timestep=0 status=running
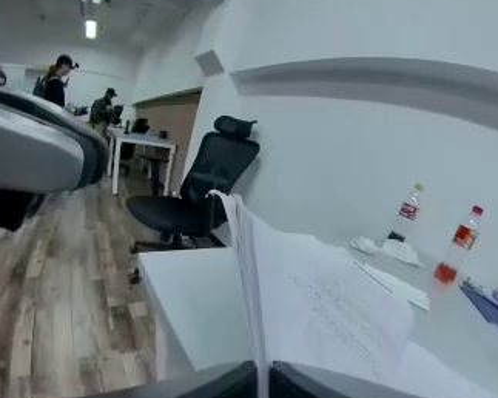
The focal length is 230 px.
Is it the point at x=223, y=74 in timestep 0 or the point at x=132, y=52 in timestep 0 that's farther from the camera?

The point at x=132, y=52 in timestep 0

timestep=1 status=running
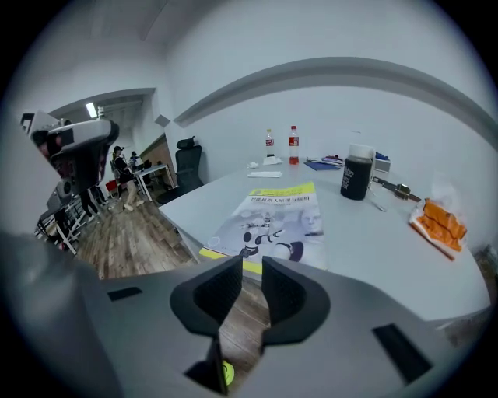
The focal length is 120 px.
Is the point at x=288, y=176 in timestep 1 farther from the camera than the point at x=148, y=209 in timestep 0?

No

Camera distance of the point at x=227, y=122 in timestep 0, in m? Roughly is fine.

Approx. 1.8 m

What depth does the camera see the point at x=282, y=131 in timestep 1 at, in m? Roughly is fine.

Approx. 0.9 m

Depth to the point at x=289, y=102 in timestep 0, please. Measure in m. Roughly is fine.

Approx. 1.6 m

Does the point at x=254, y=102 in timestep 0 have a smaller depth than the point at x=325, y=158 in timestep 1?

No

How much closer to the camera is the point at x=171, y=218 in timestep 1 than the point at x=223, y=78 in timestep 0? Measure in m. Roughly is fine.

1.7 m

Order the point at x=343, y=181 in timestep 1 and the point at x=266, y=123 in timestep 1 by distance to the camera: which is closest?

The point at x=343, y=181 in timestep 1

